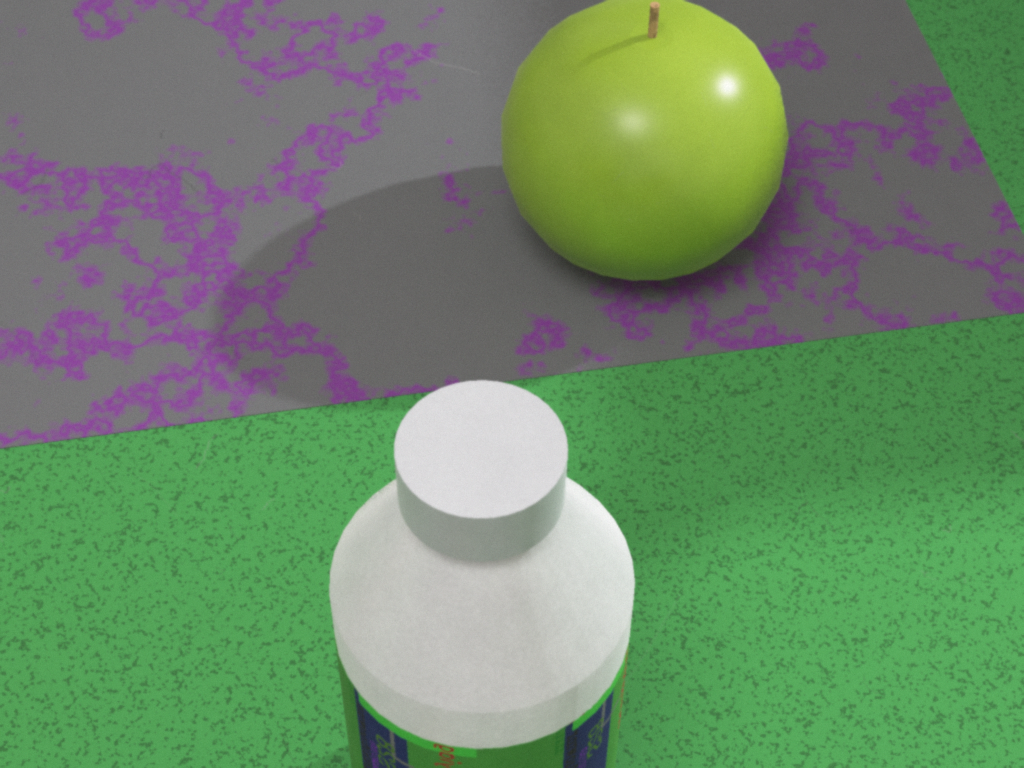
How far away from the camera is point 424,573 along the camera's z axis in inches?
12.40

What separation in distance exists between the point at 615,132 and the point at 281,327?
0.112 m

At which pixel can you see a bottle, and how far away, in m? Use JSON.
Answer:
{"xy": [482, 596], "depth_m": 0.313}

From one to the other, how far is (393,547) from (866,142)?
287mm

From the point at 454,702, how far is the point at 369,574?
2.8 cm

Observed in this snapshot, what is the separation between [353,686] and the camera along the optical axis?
340mm

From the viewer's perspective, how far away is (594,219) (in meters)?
0.472

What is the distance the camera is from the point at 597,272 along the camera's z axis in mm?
496

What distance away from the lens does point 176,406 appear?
48.4 centimetres

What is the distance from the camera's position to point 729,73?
0.469 meters

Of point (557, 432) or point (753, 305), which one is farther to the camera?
point (753, 305)

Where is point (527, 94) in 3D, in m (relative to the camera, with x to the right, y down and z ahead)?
(0.004, -0.078, 0.478)

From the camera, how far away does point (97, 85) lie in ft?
1.860

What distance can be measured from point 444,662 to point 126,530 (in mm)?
165

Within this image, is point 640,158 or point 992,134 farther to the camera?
point 992,134

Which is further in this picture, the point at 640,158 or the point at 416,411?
the point at 640,158

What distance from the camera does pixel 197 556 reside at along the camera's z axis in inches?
17.85

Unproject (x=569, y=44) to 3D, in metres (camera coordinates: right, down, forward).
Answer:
(0.015, -0.091, 0.476)
